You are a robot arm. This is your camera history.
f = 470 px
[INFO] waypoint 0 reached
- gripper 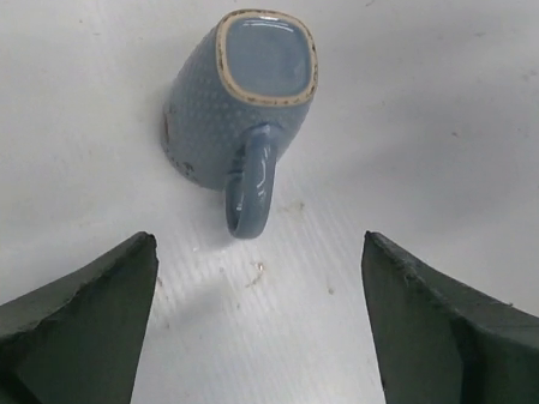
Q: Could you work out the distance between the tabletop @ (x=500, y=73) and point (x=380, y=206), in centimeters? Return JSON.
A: {"answer_cm": 15.1}
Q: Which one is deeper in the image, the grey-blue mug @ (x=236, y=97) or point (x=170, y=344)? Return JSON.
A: {"answer": "point (x=170, y=344)"}
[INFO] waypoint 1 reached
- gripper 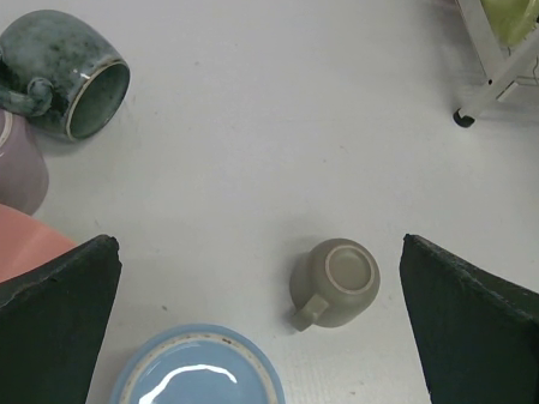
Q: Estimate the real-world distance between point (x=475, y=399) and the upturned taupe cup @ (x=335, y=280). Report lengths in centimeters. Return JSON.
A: {"answer_cm": 26.0}
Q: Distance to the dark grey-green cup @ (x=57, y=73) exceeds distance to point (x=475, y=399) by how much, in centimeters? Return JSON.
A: {"answer_cm": 24.2}
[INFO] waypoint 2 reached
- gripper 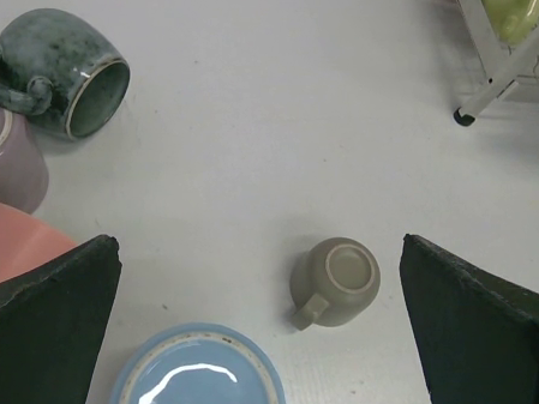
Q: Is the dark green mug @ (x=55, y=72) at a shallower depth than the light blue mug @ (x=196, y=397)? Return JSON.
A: {"answer": false}
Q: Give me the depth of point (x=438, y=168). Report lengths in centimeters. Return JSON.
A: {"answer_cm": 49.6}
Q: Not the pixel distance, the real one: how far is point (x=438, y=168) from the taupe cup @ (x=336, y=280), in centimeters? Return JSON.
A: {"answer_cm": 21.1}
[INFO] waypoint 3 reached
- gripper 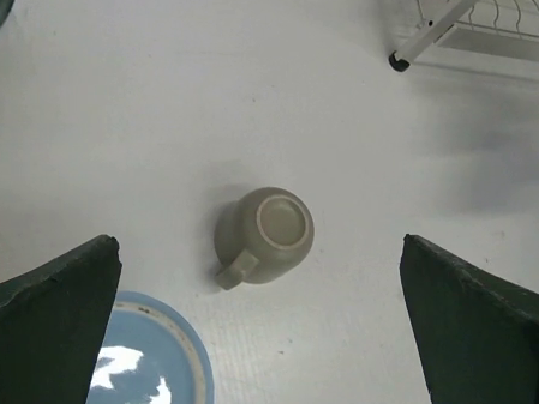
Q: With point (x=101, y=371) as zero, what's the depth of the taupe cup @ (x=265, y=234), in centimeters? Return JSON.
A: {"answer_cm": 9.2}
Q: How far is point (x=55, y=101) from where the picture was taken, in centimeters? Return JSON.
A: {"answer_cm": 34.4}
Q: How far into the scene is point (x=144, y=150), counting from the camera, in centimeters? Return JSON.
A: {"answer_cm": 35.9}
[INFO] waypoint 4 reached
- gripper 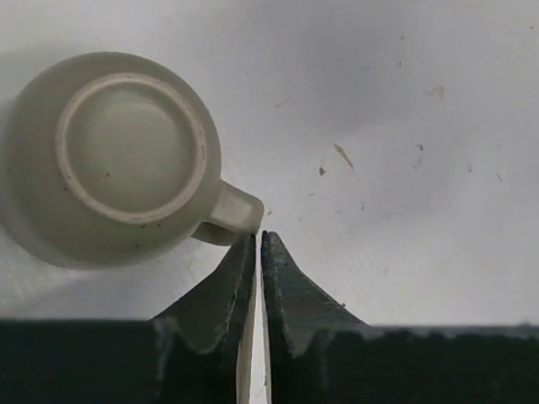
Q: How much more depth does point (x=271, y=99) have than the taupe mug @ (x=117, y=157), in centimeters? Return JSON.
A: {"answer_cm": 8.9}
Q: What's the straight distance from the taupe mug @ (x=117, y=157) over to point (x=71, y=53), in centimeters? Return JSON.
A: {"answer_cm": 6.9}
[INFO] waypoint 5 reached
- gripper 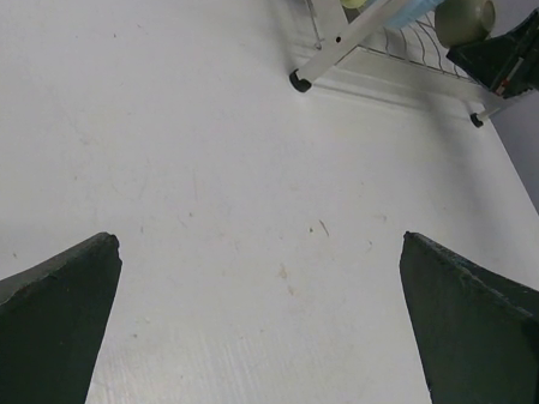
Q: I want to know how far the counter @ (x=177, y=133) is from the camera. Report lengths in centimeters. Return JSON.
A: {"answer_cm": 33.4}
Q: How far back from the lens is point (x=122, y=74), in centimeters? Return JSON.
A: {"answer_cm": 32.4}
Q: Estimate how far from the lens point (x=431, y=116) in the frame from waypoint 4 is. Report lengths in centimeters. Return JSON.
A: {"answer_cm": 26.9}
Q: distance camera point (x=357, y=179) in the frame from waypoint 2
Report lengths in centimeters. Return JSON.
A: {"answer_cm": 46.6}
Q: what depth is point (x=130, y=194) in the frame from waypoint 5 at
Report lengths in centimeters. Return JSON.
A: {"answer_cm": 29.1}
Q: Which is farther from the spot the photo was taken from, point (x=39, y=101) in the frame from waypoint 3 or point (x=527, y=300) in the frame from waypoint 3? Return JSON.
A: {"answer": "point (x=39, y=101) in the frame from waypoint 3"}
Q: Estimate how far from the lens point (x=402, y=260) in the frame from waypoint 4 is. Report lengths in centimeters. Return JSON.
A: {"answer_cm": 24.3}
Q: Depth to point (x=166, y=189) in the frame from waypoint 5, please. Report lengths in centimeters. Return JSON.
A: {"answer_cm": 30.9}
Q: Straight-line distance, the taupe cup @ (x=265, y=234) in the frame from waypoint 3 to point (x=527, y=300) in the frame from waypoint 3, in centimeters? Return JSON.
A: {"answer_cm": 23.2}
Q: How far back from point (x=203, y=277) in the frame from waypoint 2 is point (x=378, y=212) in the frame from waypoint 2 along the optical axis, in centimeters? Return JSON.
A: {"answer_cm": 6.7}
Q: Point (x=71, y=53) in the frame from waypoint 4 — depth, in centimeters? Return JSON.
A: {"answer_cm": 16.6}
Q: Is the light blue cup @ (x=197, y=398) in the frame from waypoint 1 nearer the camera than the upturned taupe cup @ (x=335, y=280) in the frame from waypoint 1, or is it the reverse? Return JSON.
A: {"answer": "light blue cup"}
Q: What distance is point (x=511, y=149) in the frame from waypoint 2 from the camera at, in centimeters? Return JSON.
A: {"answer_cm": 53.4}
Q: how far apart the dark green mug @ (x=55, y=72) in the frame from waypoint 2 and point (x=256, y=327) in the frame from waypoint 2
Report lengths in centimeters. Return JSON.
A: {"answer_cm": 24.8}
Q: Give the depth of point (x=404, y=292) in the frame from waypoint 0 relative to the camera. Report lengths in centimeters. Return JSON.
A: {"answer_cm": 10.4}
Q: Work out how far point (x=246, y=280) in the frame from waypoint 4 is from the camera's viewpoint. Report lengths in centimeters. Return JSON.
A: {"answer_cm": 10.5}
